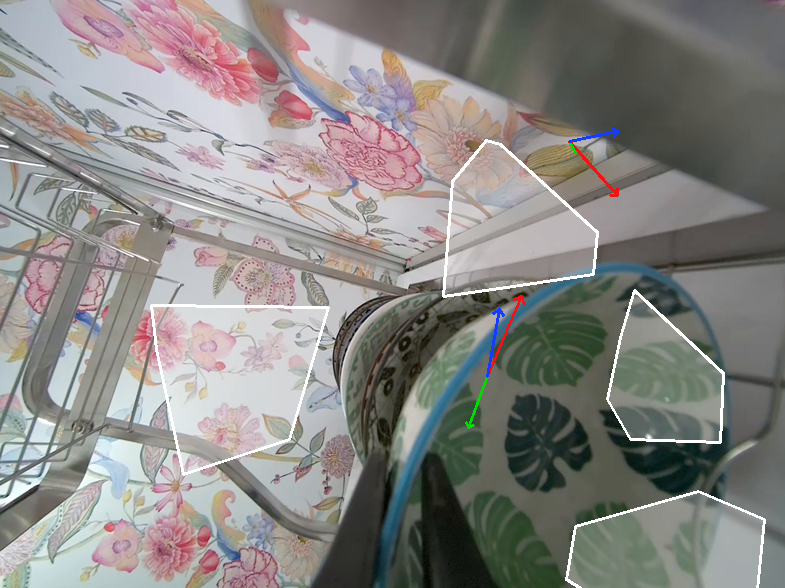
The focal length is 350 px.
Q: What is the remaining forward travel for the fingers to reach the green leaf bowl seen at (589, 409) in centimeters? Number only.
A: 3.9
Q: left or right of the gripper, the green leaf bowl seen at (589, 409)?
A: right
